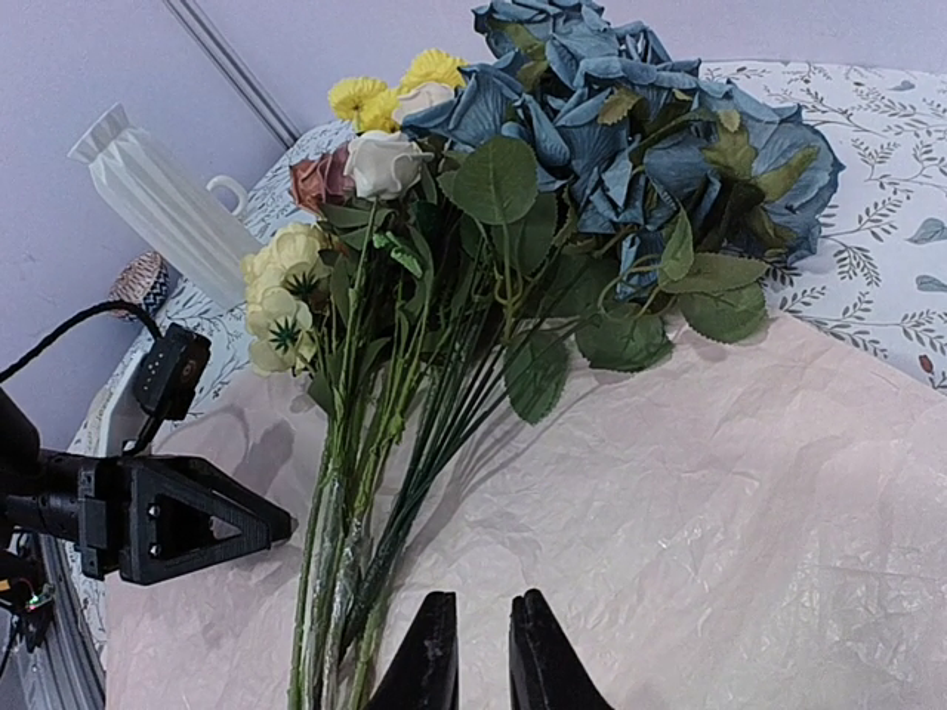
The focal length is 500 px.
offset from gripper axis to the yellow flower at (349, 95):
left 10.3 centimeters / up 12.2 centimeters
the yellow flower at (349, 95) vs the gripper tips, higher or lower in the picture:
higher
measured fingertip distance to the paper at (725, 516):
13.0 centimeters
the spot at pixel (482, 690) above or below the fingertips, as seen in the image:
below
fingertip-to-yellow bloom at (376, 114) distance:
37.5 centimeters
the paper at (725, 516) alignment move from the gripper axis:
right 9.9 centimeters / down 4.8 centimeters
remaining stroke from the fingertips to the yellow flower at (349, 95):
36.2 centimeters
